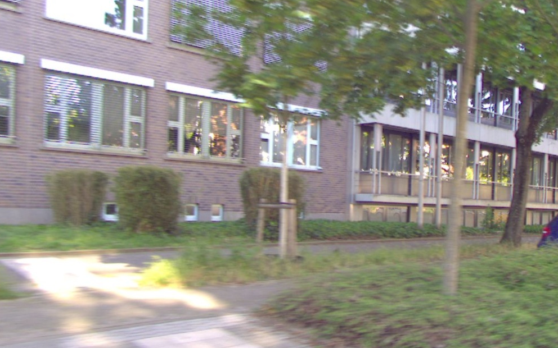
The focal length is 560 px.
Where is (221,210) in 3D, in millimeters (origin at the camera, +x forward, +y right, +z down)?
(19914, -2004, 1253)

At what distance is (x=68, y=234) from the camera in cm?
1193

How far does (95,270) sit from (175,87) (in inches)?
416

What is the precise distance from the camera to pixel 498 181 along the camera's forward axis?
95.2 ft

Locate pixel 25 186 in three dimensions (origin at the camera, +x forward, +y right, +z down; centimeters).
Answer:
(1598, -698, 36)

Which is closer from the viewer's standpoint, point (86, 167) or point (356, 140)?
point (86, 167)

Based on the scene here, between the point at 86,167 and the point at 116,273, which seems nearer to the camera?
the point at 116,273

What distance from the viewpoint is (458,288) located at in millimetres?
5693

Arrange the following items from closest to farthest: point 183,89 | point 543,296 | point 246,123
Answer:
1. point 543,296
2. point 183,89
3. point 246,123

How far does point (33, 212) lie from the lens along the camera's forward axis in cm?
1610

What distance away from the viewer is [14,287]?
7.19 m

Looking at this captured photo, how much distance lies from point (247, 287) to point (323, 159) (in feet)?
49.5

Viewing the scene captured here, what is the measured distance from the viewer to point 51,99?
16.5 m

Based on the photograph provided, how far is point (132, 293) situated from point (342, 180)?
1686cm

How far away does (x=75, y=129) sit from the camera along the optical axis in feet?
55.9

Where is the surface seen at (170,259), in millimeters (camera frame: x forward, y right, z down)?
(9164, -1754, 1342)

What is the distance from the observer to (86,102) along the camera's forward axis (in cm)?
1725

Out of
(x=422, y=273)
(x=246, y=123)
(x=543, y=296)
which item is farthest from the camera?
(x=246, y=123)

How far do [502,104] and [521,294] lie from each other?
27885 mm

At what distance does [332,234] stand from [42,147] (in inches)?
334

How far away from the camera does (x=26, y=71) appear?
1611cm

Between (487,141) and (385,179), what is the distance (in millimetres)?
7041

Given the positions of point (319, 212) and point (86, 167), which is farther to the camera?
point (319, 212)
